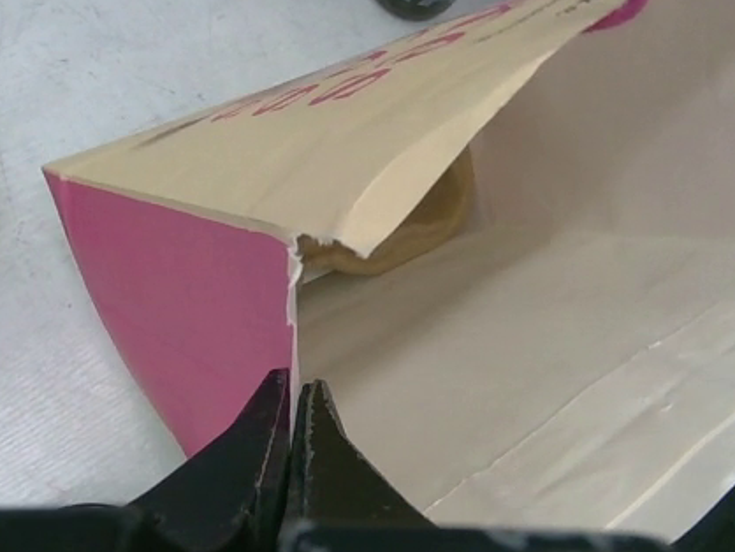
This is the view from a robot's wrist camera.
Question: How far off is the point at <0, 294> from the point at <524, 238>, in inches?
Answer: about 10.9 in

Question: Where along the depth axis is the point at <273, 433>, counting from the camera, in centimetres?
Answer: about 10.5 cm

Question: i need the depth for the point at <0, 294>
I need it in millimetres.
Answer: about 353 mm

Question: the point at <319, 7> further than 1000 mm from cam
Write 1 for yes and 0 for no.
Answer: 0

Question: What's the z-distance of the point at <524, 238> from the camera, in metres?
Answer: about 0.362 m

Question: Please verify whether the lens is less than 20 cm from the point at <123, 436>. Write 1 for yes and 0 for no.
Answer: 0

